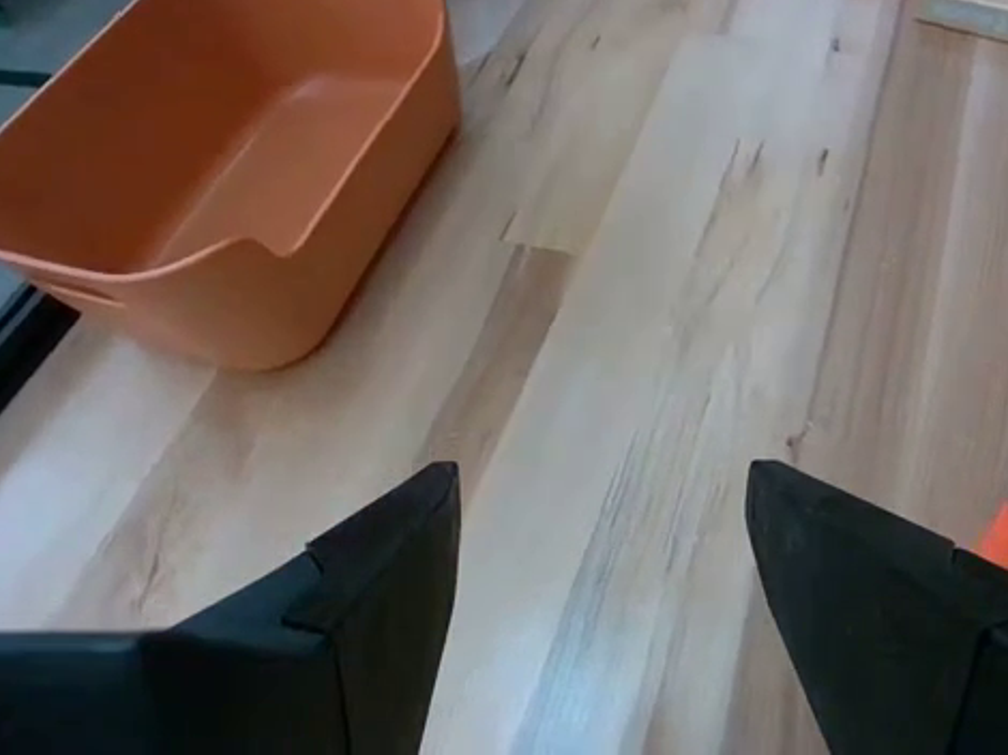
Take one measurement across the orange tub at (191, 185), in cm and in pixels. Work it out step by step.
True size ≈ 15.6 cm
Opposite edges: (88, 45), (387, 230)
Apparent size = √((387 − 88)² + (230 − 45)²) = 352 px
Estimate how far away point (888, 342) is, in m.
0.239
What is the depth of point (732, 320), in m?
0.256
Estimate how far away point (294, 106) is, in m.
0.377
